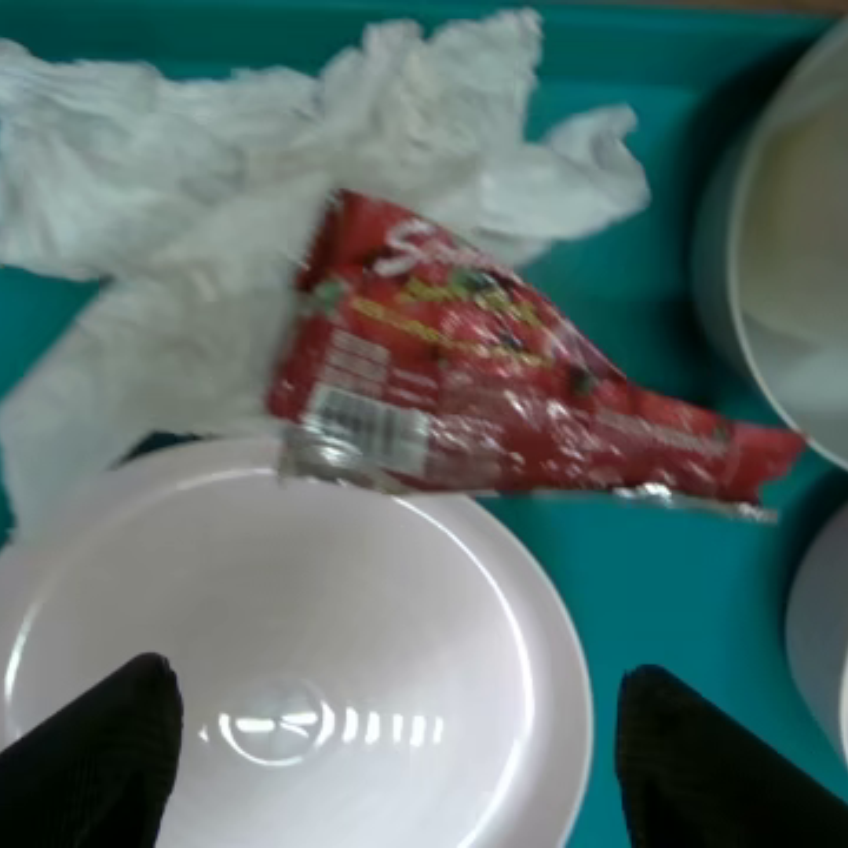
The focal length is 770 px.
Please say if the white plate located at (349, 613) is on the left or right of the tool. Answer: Left
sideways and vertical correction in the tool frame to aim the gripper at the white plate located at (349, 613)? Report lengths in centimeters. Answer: 1.5 centimeters to the left; 7.8 centimeters down
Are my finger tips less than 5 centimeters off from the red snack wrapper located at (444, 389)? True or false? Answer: False
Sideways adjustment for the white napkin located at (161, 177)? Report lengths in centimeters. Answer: 6.1 centimeters to the left
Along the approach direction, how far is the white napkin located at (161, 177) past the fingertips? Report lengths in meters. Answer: 0.130 meters
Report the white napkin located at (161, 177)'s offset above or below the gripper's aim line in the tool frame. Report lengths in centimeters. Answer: 4.4 centimeters up
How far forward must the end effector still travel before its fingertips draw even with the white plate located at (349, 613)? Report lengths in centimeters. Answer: 10.9 centimeters
